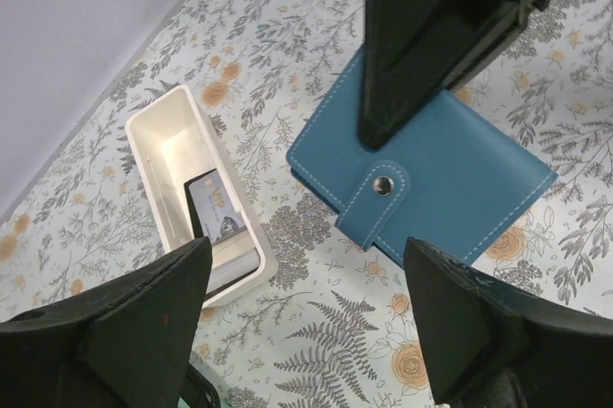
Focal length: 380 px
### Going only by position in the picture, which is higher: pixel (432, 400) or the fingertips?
The fingertips are higher in the picture.

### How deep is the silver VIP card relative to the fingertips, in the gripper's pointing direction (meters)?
0.183 metres in the pointing direction.

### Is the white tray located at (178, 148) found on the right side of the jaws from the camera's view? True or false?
False.

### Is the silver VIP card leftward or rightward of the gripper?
Going by the photo, left.

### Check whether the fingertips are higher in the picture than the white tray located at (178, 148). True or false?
False.

